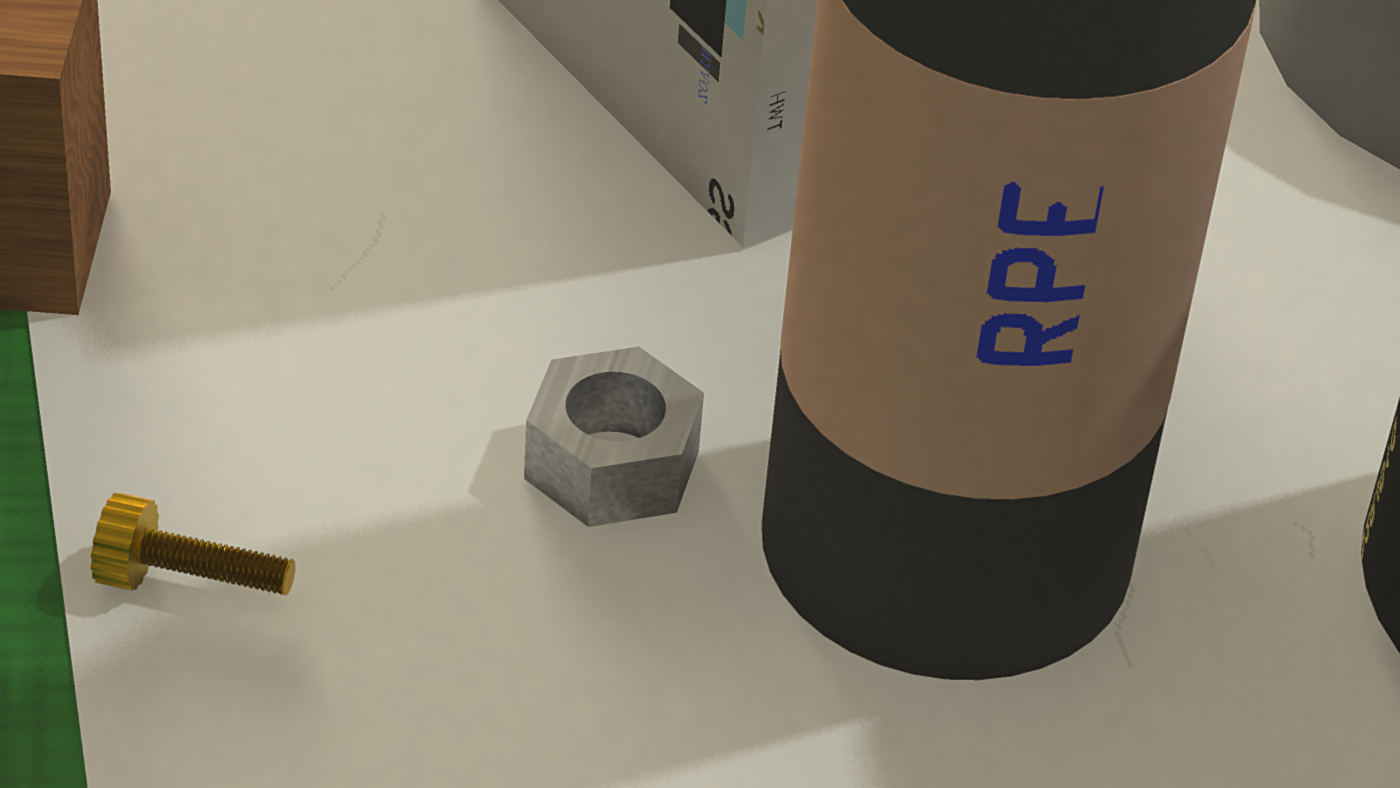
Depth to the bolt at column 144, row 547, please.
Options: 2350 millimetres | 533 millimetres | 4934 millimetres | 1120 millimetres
533 millimetres
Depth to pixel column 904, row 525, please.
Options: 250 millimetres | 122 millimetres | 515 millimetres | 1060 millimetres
515 millimetres
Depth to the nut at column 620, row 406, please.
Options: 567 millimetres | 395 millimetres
567 millimetres
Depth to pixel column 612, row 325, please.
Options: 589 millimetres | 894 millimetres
589 millimetres
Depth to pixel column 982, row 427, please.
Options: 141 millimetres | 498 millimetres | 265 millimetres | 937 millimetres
498 millimetres
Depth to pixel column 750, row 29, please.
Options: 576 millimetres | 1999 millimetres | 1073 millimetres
576 millimetres
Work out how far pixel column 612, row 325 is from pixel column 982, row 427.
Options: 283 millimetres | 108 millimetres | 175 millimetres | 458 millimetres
108 millimetres
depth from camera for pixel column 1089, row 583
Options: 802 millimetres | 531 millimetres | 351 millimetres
531 millimetres
